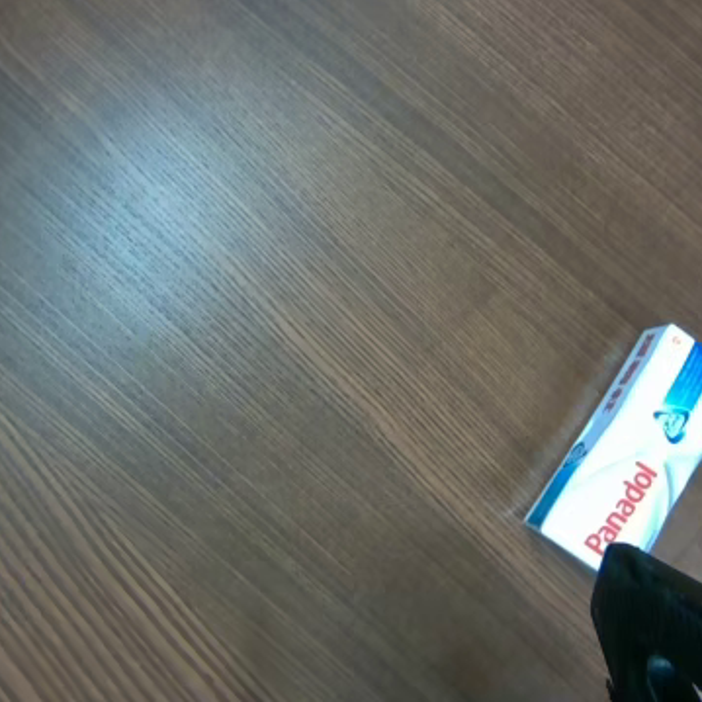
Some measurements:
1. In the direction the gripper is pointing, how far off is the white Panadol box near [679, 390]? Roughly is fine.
about 19 cm
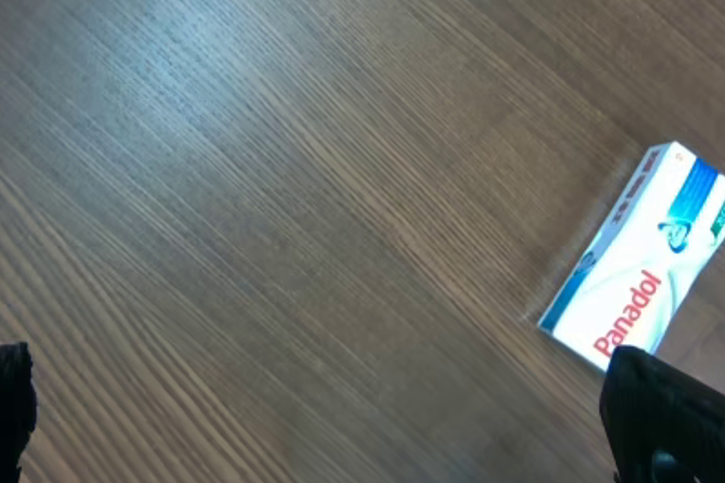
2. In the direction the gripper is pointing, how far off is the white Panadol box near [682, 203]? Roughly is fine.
about 19 cm
